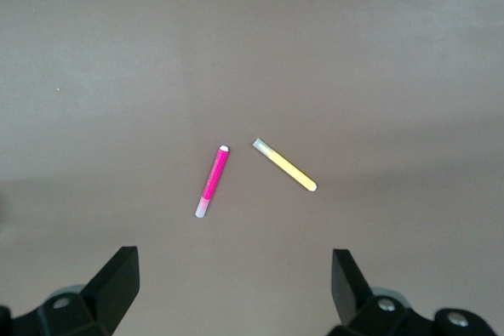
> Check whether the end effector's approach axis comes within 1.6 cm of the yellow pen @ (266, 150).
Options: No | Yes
No
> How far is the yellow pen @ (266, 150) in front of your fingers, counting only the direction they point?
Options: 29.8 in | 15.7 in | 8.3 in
15.7 in
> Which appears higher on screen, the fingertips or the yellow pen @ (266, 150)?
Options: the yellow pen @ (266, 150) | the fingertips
the yellow pen @ (266, 150)
